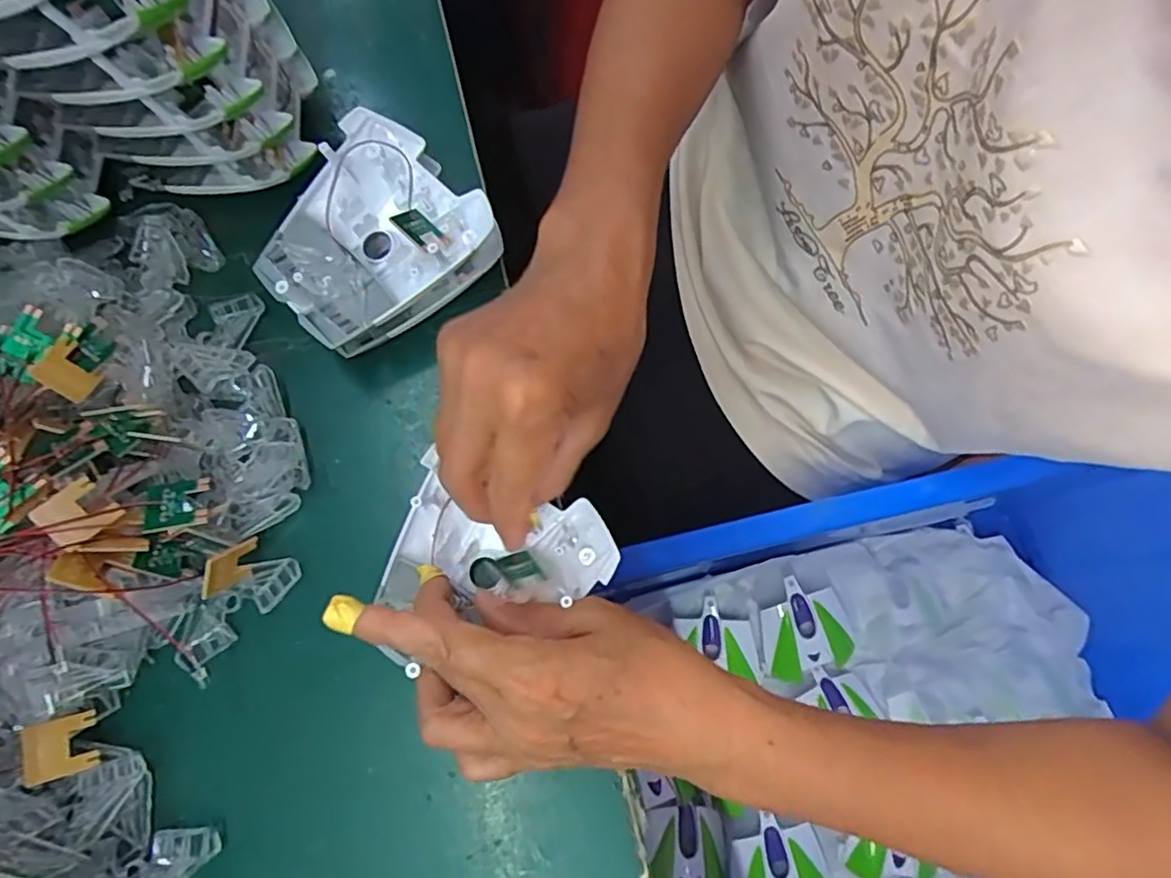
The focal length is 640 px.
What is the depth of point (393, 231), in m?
0.319
